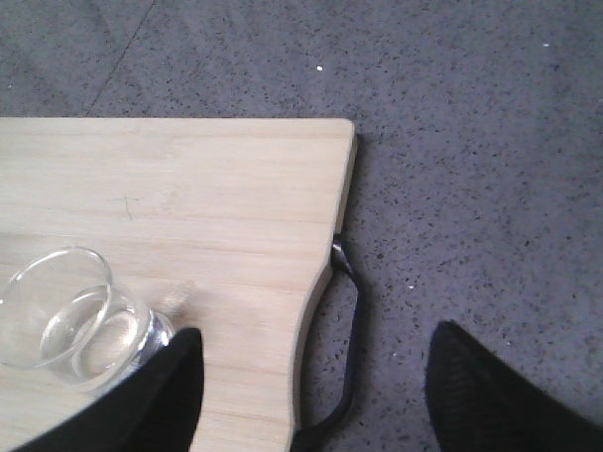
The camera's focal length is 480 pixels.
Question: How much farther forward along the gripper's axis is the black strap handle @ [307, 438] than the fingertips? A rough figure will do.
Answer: 6 centimeters

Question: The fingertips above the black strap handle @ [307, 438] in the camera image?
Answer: Yes

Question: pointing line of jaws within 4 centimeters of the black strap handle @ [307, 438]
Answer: No

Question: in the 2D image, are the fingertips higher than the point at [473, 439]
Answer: Yes

